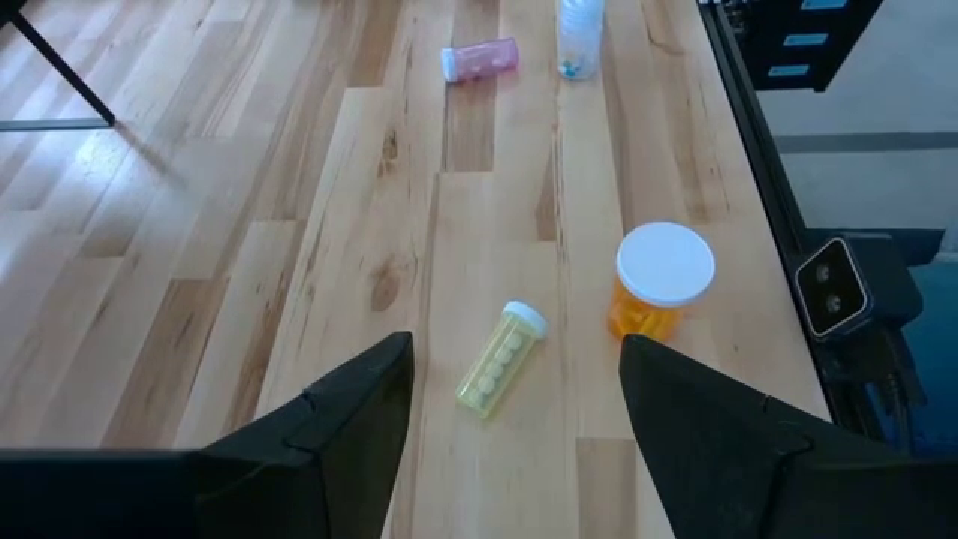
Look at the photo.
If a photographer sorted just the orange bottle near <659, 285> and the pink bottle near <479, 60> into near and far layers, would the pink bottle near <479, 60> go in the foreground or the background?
the background
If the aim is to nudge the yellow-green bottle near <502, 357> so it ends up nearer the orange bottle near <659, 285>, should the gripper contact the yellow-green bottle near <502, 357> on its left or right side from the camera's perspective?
left
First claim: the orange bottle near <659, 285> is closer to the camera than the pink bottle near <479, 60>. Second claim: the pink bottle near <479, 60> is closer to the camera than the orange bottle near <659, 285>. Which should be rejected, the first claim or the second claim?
the second claim
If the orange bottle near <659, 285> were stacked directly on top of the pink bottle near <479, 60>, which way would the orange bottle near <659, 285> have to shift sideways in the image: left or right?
left
